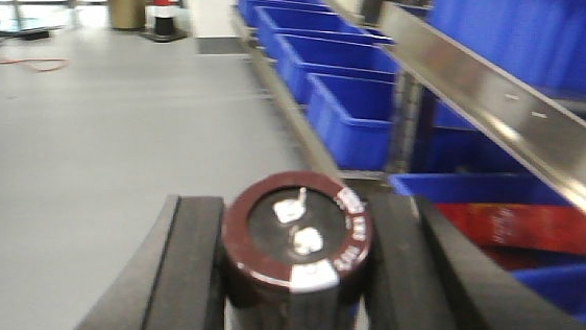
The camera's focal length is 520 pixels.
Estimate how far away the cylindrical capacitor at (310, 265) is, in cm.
9.9
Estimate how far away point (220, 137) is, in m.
2.27
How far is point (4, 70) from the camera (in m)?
2.79
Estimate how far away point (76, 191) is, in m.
1.88
